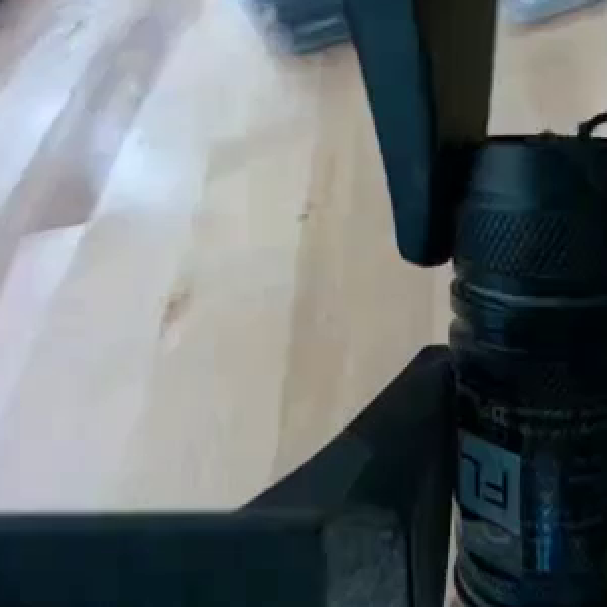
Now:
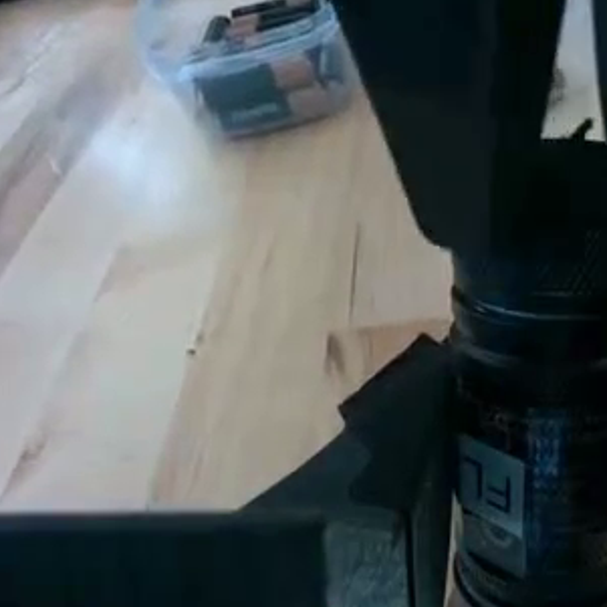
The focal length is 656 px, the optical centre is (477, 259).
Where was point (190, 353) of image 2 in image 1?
[303, 218]
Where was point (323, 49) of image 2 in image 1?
out of view
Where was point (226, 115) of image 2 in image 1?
[296, 29]
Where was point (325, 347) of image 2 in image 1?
hidden
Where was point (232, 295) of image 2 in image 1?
[330, 172]
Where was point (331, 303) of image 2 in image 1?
hidden
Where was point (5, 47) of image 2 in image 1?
out of view
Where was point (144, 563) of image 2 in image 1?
on the gripper
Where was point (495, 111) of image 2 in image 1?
moved
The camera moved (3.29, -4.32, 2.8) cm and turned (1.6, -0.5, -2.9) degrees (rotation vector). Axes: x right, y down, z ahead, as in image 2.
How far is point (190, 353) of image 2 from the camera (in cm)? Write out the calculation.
Match in image 1: (303, 218)
Lens distortion: small
Without the rotation = (303, 218) rotated by (-1.6, 0.5, 2.9) degrees = (311, 228)
Disparity in y = 228 - 353 = -125 px
Pixels from centre = 228 - 259 = -31 px
Depth = (focal length · move down - pixels from centre · move ahead) / disparity = (656 · (-4.32) - (-31) · 2.8) / (-125) = (-2833.92 - (-86.8)) / (-125) = -2747.12 / (-125) = 22.0 cm
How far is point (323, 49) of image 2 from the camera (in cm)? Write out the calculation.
Match in image 1: out of view, so can't triangulate
Depth ≈ 29.3 cm
